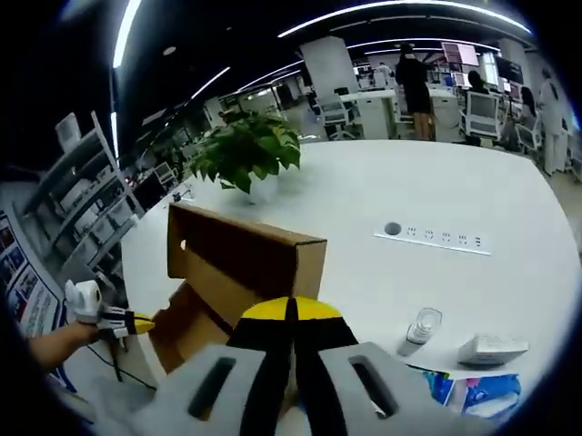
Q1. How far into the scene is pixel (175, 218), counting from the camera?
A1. Approximately 0.3 metres

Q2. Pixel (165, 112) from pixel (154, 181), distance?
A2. Approximately 4.1 metres

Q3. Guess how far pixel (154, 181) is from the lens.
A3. Approximately 2.2 metres

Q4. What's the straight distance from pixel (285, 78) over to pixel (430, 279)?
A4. Approximately 6.2 metres

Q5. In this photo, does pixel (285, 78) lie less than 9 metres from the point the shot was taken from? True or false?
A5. True

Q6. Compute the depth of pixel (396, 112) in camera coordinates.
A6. Approximately 2.3 metres

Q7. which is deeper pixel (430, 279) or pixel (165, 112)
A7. Pixel (165, 112)

